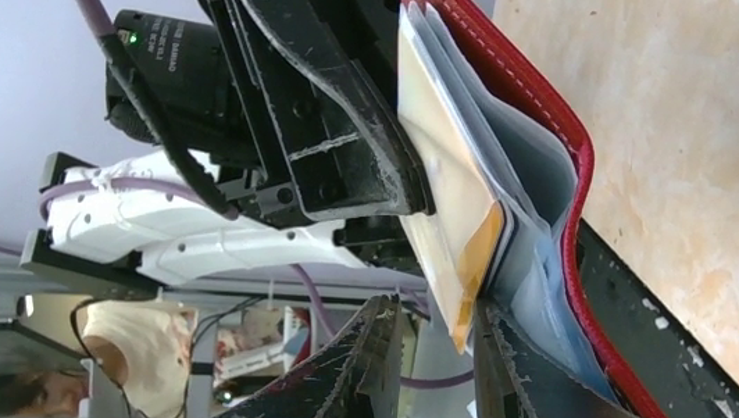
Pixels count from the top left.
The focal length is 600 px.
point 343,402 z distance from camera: 8.4 centimetres
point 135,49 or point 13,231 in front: point 135,49
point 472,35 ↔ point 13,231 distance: 81.3 centimetres
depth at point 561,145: 11.0 centimetres
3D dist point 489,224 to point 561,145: 2.1 centimetres
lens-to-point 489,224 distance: 11.8 centimetres
